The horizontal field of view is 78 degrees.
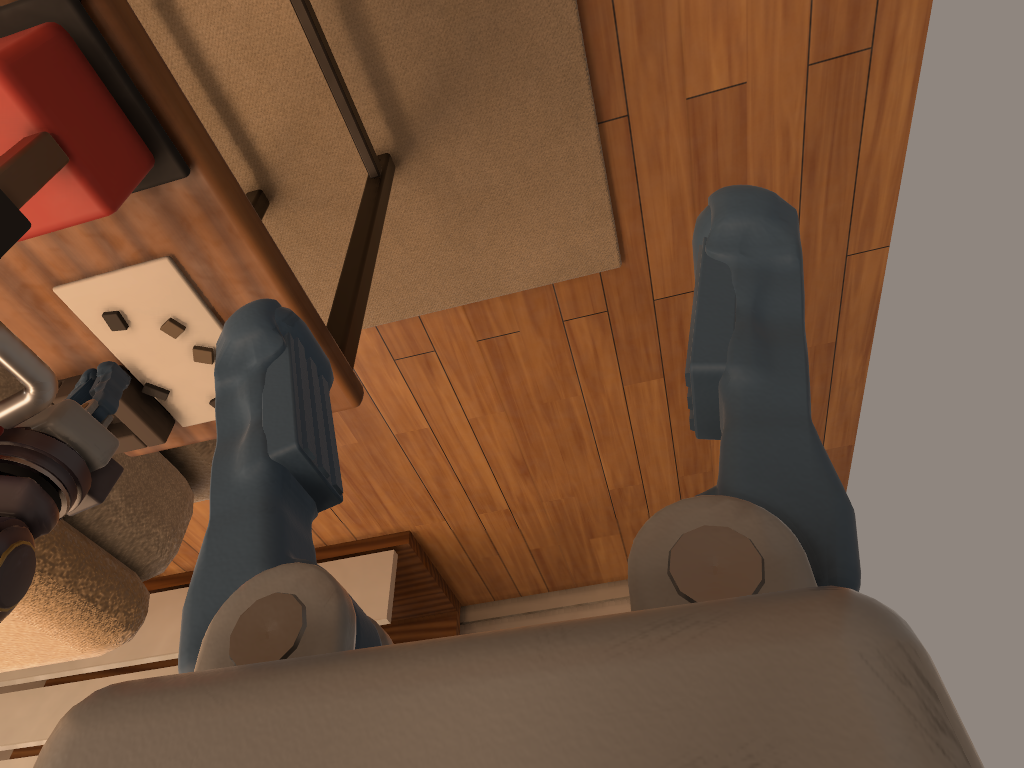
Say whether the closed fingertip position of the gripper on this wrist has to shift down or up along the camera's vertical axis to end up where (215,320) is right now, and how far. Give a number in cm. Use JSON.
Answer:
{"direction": "up", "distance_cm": 6.2}

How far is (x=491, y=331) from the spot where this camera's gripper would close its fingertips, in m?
1.727

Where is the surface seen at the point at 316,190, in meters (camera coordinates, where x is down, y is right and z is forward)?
(-0.456, -0.461, 1.493)

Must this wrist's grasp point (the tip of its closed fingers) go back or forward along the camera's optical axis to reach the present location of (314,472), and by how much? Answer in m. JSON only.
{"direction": "back", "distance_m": 0.023}

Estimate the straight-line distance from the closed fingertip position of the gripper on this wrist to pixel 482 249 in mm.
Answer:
1536

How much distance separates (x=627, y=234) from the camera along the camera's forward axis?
1635 millimetres

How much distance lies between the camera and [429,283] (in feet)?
5.536

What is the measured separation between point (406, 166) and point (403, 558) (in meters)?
1.657

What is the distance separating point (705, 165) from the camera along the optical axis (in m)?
1.511

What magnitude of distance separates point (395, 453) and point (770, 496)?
2193mm

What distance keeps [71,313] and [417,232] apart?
35.30 inches

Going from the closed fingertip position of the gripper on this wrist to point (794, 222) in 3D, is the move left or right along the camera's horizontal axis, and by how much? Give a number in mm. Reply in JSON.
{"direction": "right", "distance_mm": 47}

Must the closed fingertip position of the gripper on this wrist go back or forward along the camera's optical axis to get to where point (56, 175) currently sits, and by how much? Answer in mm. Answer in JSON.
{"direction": "forward", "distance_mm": 423}

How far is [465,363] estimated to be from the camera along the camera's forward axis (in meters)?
1.926

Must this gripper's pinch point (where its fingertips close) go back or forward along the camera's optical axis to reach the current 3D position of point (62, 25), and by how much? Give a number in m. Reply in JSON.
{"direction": "forward", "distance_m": 0.436}

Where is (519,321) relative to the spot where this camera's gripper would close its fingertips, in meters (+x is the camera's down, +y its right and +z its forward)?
(-0.162, 0.024, 1.699)

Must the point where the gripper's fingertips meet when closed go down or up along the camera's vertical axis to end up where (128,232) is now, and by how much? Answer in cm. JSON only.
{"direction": "up", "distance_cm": 15.4}

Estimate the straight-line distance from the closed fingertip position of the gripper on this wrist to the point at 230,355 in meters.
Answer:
0.049

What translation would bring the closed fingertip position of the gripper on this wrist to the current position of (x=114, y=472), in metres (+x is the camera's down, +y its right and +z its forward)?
(0.082, -0.284, 0.336)

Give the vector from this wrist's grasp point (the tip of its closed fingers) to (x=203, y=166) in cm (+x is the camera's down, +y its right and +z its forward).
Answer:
(-21.2, -32.3, 54.7)
